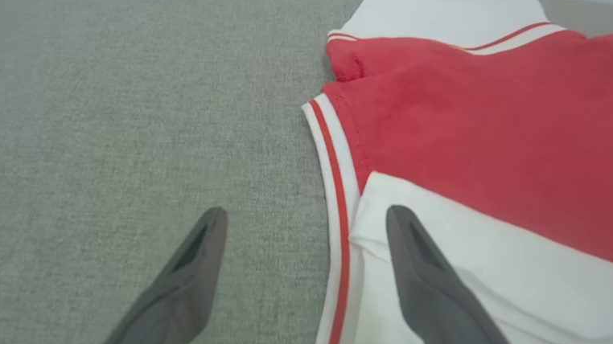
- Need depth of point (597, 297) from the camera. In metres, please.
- 0.136 m
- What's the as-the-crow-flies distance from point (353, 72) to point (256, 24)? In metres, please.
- 0.080 m
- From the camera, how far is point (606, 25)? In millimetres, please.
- 318 mm
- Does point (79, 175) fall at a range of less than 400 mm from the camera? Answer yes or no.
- yes
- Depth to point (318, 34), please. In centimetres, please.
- 25.1 cm
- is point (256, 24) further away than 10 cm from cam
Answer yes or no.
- yes
